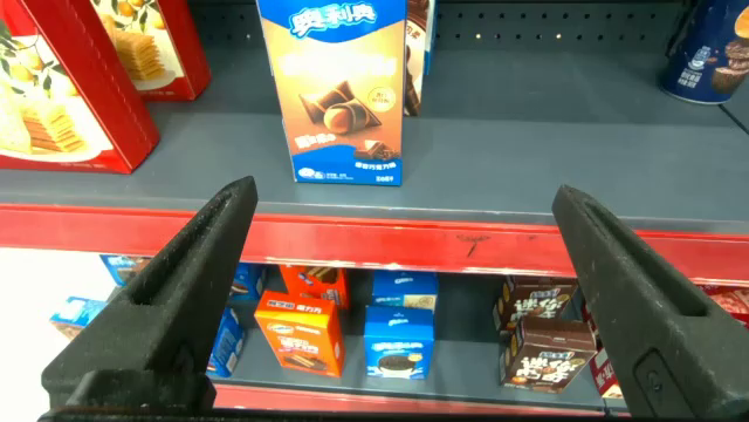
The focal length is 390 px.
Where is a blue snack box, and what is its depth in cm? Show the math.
Location: (229, 338)
Edge pixels: (218, 376), (236, 316)
Apparent span = sqrt((236 - 218)**2 + (376 - 316)**2) = 63 px
True span ~ 8.7 cm
Distance = focal length * true span / apparent span = 390 * 8.7 / 63 = 53.9 cm
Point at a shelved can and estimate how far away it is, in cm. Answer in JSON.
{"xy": [706, 72], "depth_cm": 34.8}
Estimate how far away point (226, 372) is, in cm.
55.5
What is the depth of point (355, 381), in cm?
55.9
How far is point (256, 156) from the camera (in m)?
0.316
